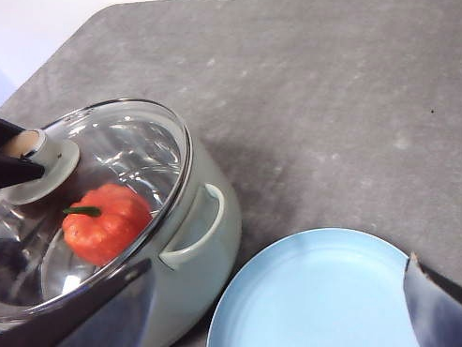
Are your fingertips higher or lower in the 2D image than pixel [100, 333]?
The fingertips are higher in the 2D image.
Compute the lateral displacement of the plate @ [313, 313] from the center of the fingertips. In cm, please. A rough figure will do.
About 3cm to the right, I think.
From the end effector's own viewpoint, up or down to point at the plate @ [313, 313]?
Nudge it down.
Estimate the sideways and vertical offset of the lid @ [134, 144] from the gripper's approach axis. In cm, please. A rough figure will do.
You'd move 16cm to the left and 5cm down.
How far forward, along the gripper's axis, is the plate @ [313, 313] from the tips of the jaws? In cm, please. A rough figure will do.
About 20cm.
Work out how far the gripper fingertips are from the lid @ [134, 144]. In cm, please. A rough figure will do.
Estimated at 37cm.
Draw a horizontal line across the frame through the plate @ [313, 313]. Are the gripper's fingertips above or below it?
The gripper's fingertips appear above the plate @ [313, 313] in the frame.
